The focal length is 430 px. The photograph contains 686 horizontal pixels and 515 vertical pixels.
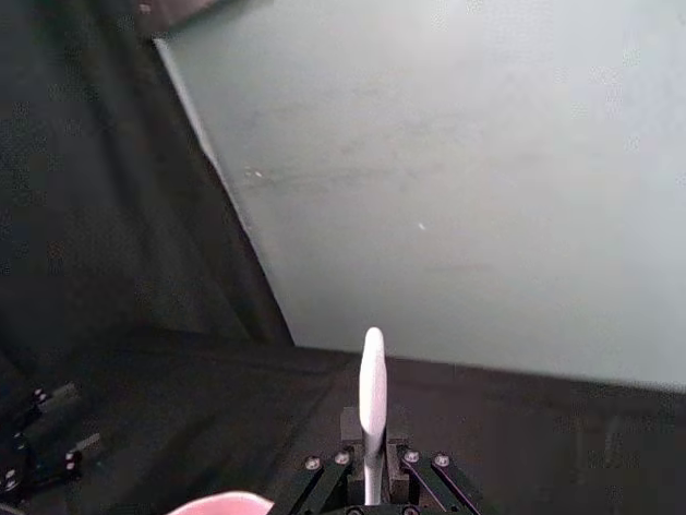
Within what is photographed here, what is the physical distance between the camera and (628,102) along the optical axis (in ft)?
1.757

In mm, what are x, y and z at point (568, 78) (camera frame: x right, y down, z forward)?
(293, -233, 553)

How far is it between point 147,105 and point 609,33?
76.2cm

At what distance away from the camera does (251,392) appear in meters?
0.543

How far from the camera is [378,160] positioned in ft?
2.432

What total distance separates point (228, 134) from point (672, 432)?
82.6 cm

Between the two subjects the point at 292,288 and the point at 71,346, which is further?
the point at 292,288

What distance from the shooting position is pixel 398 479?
5.10 inches

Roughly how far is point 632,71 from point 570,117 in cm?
8.1

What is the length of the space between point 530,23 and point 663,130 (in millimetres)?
214

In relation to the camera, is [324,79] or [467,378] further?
[324,79]

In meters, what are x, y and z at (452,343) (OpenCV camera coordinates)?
(0.220, 0.173, 0.865)

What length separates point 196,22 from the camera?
0.766 m

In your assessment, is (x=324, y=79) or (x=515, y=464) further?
(x=324, y=79)

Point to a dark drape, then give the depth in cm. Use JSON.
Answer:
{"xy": [94, 193], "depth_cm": 81.6}

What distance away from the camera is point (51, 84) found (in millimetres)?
739

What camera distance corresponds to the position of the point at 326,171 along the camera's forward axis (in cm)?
80.2

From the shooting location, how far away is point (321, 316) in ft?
3.328
